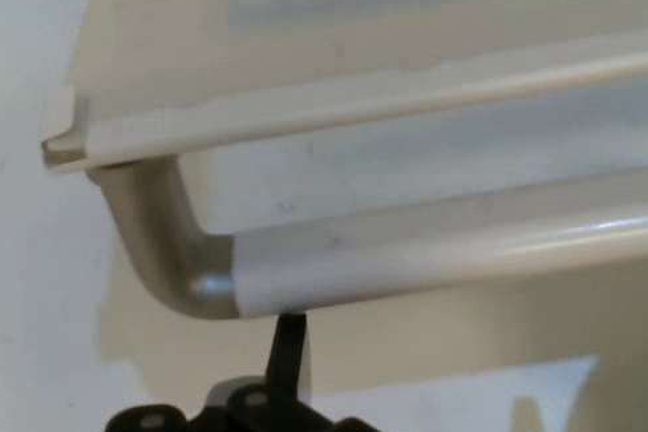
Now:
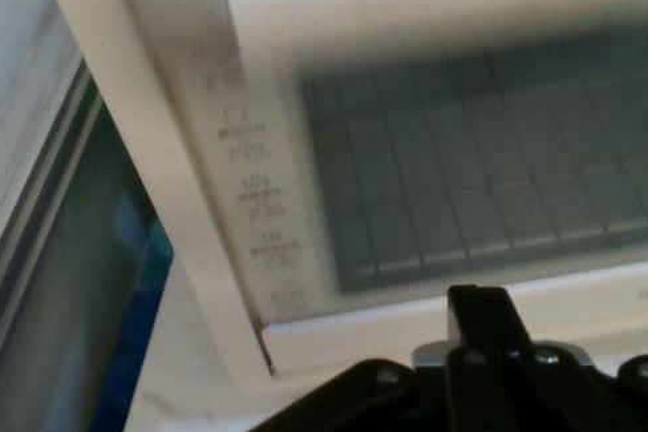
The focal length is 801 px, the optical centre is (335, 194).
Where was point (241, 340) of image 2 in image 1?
out of view
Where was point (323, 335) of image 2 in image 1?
out of view
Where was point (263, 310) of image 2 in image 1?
out of view
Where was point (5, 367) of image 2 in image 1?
out of view
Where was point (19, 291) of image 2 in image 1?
out of view
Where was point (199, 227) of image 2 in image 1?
out of view
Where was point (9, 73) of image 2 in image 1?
out of view
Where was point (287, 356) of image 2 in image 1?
out of view
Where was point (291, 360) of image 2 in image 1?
out of view
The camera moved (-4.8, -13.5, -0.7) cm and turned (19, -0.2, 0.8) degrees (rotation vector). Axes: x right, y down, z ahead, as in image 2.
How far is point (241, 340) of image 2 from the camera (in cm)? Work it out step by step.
Same point in image 1: out of view, so can't triangulate
Depth ≈ 36.3 cm
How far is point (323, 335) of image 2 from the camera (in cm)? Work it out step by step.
Same point in image 1: out of view, so can't triangulate
Depth ≈ 37.2 cm
